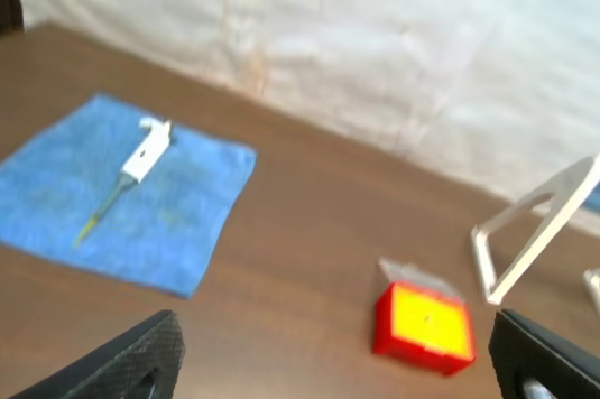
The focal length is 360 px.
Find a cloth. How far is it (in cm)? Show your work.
Pixel: (149, 246)
Opposite edges: (13, 154), (221, 230)
Size in pixels = √((221 − 13)² + (230 − 154)²) = 221 px
True size ≈ 29.8 cm
Distance = focal length × true size ÷ size in pixels = 360 × 29.8 ÷ 221 = 48.5 cm
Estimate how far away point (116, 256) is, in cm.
44.8
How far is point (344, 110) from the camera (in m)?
0.79
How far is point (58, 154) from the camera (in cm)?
51.8
